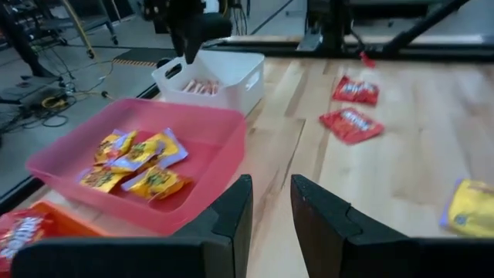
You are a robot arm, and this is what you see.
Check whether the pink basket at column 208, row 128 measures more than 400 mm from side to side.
Nope

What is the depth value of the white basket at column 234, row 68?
About 539 mm

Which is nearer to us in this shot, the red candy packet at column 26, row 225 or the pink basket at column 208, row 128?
The red candy packet

